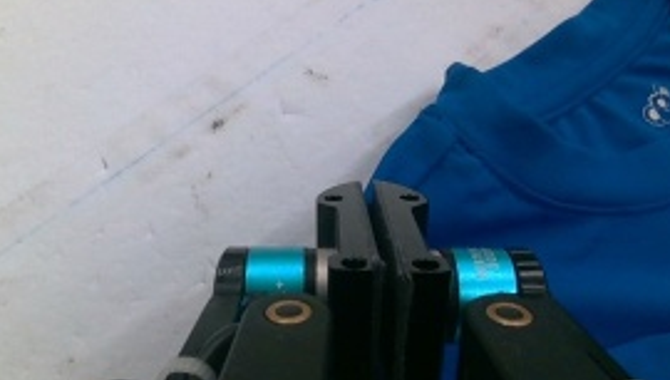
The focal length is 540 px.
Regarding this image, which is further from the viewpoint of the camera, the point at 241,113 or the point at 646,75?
the point at 646,75

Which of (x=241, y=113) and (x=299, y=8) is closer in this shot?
(x=241, y=113)

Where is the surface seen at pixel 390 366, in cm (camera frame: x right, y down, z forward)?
(0.9, 2.9, 8.6)

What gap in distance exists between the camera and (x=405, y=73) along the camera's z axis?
0.162 m

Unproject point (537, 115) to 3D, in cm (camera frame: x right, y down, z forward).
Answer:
(5.7, -2.1, 15.4)

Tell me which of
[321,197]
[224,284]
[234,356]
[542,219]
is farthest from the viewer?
[542,219]

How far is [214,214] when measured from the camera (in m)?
0.129

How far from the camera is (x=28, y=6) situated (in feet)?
0.500

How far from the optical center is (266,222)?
5.13 inches

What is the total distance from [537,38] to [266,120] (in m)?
0.095

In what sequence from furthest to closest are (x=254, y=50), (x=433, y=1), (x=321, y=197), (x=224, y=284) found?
1. (x=433, y=1)
2. (x=254, y=50)
3. (x=321, y=197)
4. (x=224, y=284)

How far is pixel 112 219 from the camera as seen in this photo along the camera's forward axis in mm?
124

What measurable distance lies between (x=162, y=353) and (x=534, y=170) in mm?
100

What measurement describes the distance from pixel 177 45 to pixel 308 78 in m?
0.038

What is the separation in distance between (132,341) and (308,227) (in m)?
0.048

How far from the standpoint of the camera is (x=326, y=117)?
149 mm

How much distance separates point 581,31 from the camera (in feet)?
0.587

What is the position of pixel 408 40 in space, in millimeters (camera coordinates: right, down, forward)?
(22, -45, 168)

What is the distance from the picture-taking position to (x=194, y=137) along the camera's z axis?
0.456 ft

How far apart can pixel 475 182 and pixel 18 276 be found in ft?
0.353

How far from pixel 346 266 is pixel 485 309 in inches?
0.89

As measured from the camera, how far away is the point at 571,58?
0.173 m

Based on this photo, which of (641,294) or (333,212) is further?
(641,294)
